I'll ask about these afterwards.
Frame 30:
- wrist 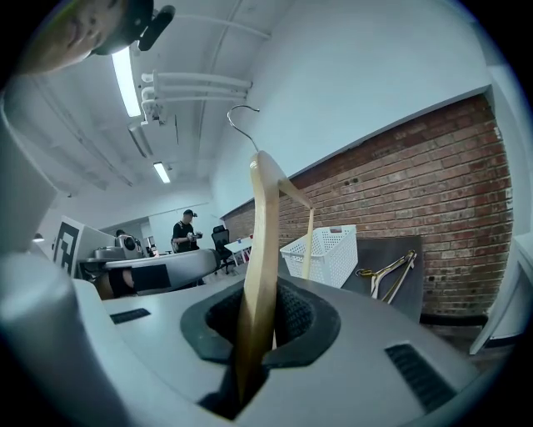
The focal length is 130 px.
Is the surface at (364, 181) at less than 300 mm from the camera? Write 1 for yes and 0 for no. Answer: 0
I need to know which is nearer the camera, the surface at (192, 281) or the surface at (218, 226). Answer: the surface at (192, 281)
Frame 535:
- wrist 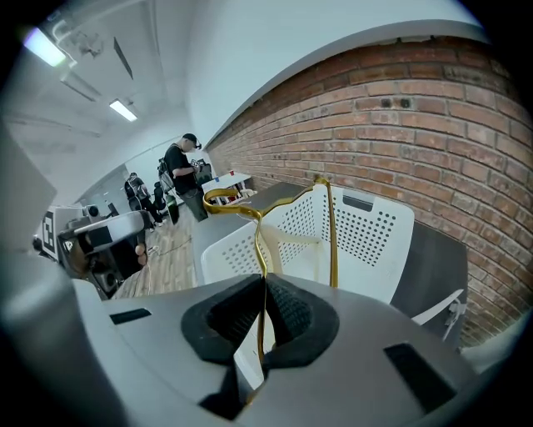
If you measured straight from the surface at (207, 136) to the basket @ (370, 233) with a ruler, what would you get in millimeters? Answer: 2645 mm
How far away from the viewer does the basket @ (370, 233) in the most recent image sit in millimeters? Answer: 255 mm
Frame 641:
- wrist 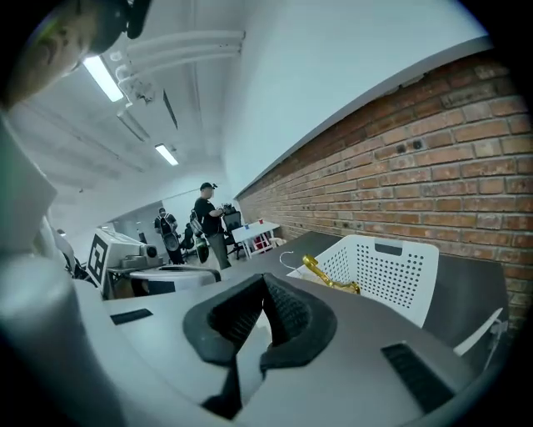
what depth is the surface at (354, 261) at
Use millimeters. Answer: 338 mm
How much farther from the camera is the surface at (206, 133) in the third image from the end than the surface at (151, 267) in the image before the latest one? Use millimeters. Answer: 737 mm
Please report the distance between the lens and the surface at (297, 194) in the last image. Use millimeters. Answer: 1129 mm
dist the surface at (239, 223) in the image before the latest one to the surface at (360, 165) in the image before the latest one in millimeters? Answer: 674 mm
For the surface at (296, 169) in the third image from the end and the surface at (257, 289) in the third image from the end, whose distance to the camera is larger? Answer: the surface at (296, 169) in the third image from the end
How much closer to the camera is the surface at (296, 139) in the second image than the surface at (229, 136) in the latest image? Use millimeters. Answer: 1525 mm
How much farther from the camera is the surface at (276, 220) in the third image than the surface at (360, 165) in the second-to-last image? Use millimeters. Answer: 1295 mm
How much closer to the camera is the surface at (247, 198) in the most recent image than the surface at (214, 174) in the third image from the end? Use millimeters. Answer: 537 mm
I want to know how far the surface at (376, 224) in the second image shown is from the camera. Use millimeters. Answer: 233 mm
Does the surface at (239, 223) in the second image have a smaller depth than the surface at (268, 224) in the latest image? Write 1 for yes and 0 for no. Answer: 1
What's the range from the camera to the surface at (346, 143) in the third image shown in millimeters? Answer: 551 mm
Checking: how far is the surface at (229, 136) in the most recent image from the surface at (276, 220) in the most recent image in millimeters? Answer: 1871 mm
